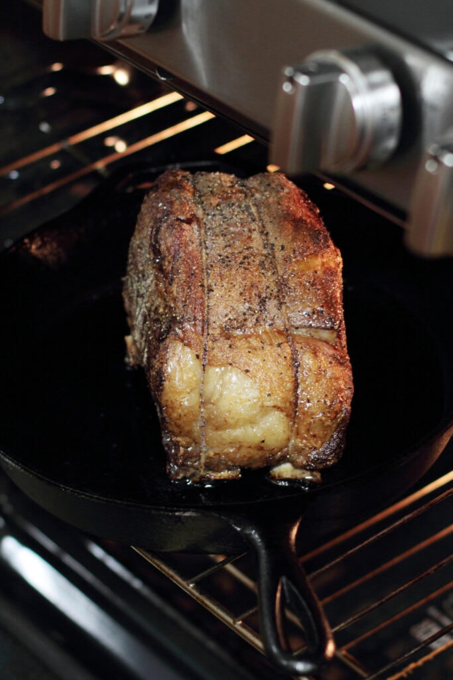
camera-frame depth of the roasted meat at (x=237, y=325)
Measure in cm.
70.8cm
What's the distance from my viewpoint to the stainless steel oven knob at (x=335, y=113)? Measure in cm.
48.3cm
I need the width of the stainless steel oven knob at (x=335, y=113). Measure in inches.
2.0in
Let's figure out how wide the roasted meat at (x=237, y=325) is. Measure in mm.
131mm
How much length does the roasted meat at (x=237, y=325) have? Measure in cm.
18.8cm
